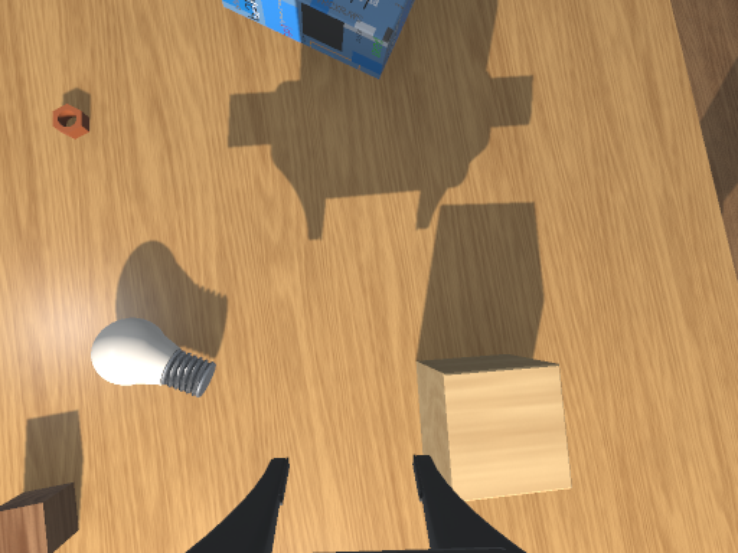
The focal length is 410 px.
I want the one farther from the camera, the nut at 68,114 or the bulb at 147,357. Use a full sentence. Out of the nut at 68,114 and the bulb at 147,357, the one further from the camera is the nut.
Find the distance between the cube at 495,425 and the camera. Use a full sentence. The cube at 495,425 has a depth from the camera of 0.162m.
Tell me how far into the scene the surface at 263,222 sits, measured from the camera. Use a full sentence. Measured from the camera, the surface at 263,222 is 0.208m away.
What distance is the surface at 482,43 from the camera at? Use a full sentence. Measured from the camera, the surface at 482,43 is 0.232m away.
